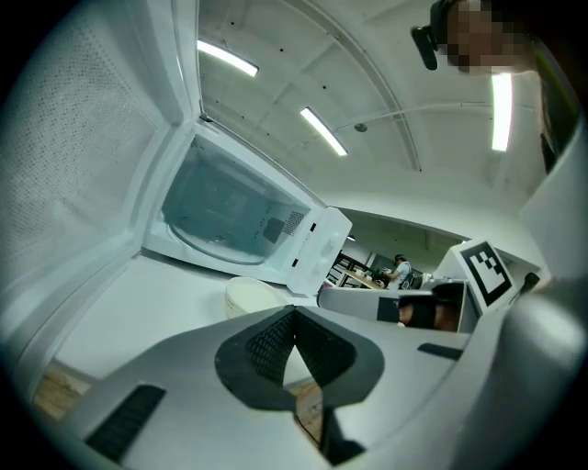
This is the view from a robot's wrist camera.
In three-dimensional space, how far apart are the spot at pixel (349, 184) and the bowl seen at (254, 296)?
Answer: 3.98 metres.
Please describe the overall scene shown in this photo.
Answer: The photo is a wide-angle view from a gripper-mounted camera facing a white microwave-like appliance with its door open, with a pale round container nearby. The setting is a large indoor room with a white ceiling and bright strip lights. People are visible at the upper right and in the background.
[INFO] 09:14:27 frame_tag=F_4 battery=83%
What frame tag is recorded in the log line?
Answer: The recorded frame tag is F_4.
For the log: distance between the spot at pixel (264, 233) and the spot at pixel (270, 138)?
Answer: 5.09 metres.
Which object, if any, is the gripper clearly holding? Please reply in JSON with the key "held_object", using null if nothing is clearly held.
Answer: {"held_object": null}
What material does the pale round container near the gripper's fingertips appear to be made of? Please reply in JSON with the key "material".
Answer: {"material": "plastic or ceramic"}
